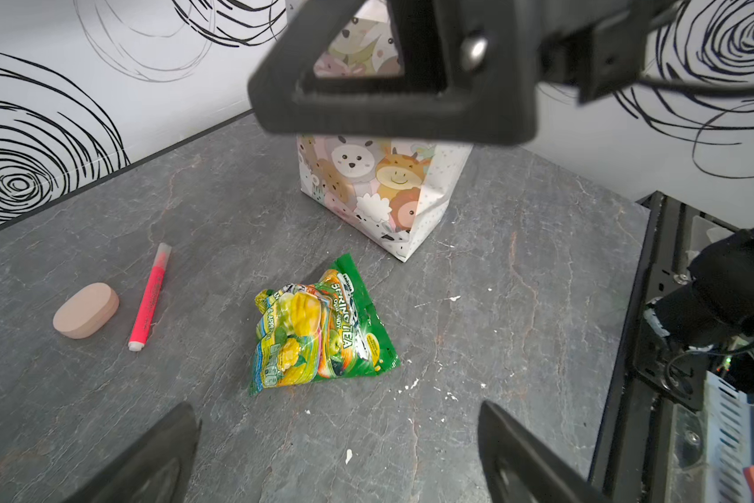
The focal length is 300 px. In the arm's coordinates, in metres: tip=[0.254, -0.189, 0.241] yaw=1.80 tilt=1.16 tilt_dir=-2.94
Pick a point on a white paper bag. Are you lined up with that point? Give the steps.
White paper bag: pixel (377, 194)
Where the gripper would land if lowered straight down: (319, 474)
Gap right in the image ≈ 0.058 m
Gap up in the image ≈ 0.254 m
Image right, in the arm's axes = (cos(yaw), sin(yaw)) = (cos(1.80), sin(1.80)) = (-0.227, 0.974)
Image up, in the arm's axes = (-sin(yaw), cos(yaw)) = (-0.974, -0.227)
Move = gap right × image right + gap up × image up = 0.058 × (-0.227, 0.974) + 0.254 × (-0.974, -0.227) = (-0.261, -0.001) m
New position = tip + move = (0.254, -0.189) + (-0.261, -0.001) = (-0.007, -0.190) m
Length of the move = √((-0.261)² + (-0.001)²) = 0.261 m
Lined up (within 0.02 m)? 0.261 ≥ 0.02, so no
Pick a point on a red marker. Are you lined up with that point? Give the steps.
Red marker: pixel (149, 296)
Where the gripper would land if lowered straight down: (319, 474)
Gap right in the image ≈ -0.208 m
Gap up in the image ≈ 0.159 m
Image right, in the arm's axes = (cos(yaw), sin(yaw)) = (cos(1.80), sin(1.80)) = (-0.227, 0.974)
Image up, in the arm's axes = (-sin(yaw), cos(yaw)) = (-0.974, -0.227)
Move = gap right × image right + gap up × image up = -0.208 × (-0.227, 0.974) + 0.159 × (-0.974, -0.227) = (-0.108, -0.239) m
New position = tip + move = (0.254, -0.189) + (-0.108, -0.239) = (0.146, -0.428) m
Length of the move = √((-0.108)² + (-0.239)²) = 0.262 m
Lined up (within 0.02 m)? 0.262 ≥ 0.02, so no
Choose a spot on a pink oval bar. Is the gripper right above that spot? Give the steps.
Pink oval bar: pixel (86, 309)
Where the gripper would land if lowered straight down: (319, 474)
Gap right in the image ≈ -0.261 m
Gap up in the image ≈ 0.134 m
Image right, in the arm's axes = (cos(yaw), sin(yaw)) = (cos(1.80), sin(1.80)) = (-0.227, 0.974)
Image up, in the arm's axes = (-sin(yaw), cos(yaw)) = (-0.974, -0.227)
Move = gap right × image right + gap up × image up = -0.261 × (-0.227, 0.974) + 0.134 × (-0.974, -0.227) = (-0.071, -0.285) m
New position = tip + move = (0.254, -0.189) + (-0.071, -0.285) = (0.183, -0.474) m
Length of the move = √((-0.071)² + (-0.285)²) = 0.294 m
Lined up (within 0.02 m)? 0.294 ≥ 0.02, so no
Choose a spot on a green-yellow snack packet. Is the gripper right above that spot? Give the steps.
Green-yellow snack packet: pixel (321, 330)
Where the gripper would land if lowered straight down: (319, 474)
Gap right in the image ≈ -0.004 m
Gap up in the image ≈ 0.106 m
Image right, in the arm's axes = (cos(yaw), sin(yaw)) = (cos(1.80), sin(1.80)) = (-0.227, 0.974)
Image up, in the arm's axes = (-sin(yaw), cos(yaw)) = (-0.974, -0.227)
Move = gap right × image right + gap up × image up = -0.004 × (-0.227, 0.974) + 0.106 × (-0.974, -0.227) = (-0.102, -0.028) m
New position = tip + move = (0.254, -0.189) + (-0.102, -0.028) = (0.152, -0.217) m
Length of the move = √((-0.102)² + (-0.028)²) = 0.106 m
Lined up (within 0.02 m)? 0.106 ≥ 0.02, so no
